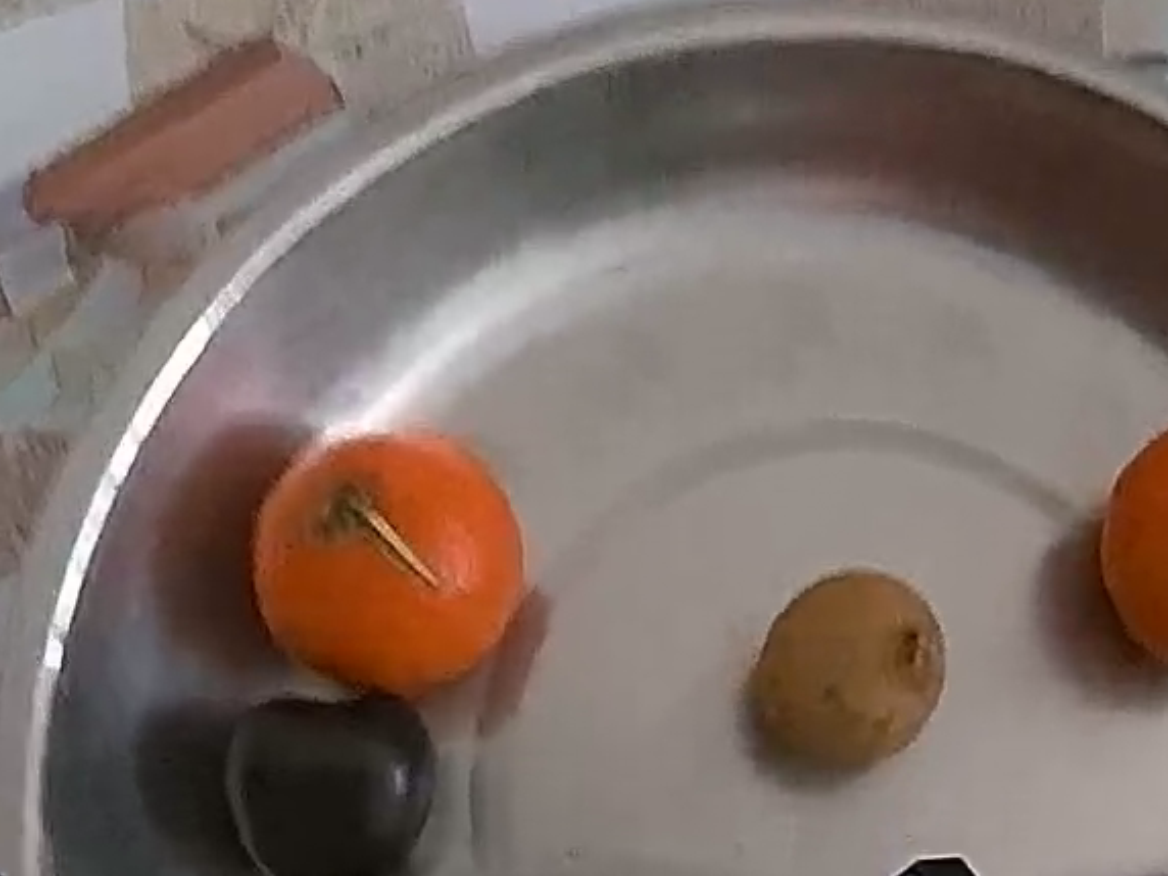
(1) To tow the kiwi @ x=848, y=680 farther from the smaller tangerine @ x=382, y=542, which way should the robot drag it, right or left?
(1) right
(2) left
Solution: (1) right
(2) Which object has less sideways clearance from the picture's right border, the smaller tangerine @ x=382, y=542 or the kiwi?
(1) the smaller tangerine
(2) the kiwi
Solution: (2) the kiwi
